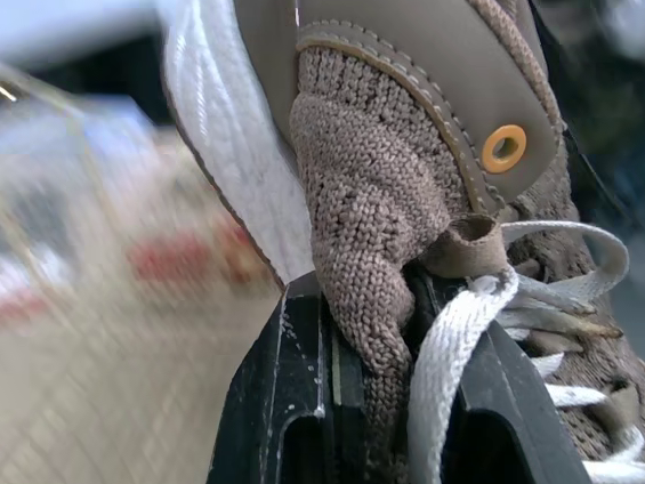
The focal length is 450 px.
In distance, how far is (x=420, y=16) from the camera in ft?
0.224

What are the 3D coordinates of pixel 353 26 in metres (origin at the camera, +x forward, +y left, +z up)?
(0.071, -0.005, 0.034)

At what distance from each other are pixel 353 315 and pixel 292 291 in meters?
0.013

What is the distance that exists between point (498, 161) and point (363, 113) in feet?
0.085

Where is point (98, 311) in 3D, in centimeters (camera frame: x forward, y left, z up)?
(35.3, 17.7, -5.5)

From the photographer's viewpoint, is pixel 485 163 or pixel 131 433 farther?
pixel 131 433

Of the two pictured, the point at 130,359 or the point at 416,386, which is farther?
the point at 130,359

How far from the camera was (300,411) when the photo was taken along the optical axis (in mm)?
56

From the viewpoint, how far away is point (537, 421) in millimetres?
57

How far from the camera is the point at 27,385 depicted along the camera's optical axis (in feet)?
1.006

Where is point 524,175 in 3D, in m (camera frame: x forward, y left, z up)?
(0.081, -0.037, 0.012)

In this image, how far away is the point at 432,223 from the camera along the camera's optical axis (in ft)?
0.226

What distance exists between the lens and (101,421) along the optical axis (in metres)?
0.282

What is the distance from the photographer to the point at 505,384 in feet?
0.194

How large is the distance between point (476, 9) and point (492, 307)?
0.048 meters

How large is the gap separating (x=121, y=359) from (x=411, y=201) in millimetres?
313

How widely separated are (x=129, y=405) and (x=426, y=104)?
11.55 inches

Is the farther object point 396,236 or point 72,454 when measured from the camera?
point 72,454

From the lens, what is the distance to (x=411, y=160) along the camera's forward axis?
0.222 feet

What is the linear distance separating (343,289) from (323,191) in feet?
0.051

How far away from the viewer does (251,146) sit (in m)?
0.113
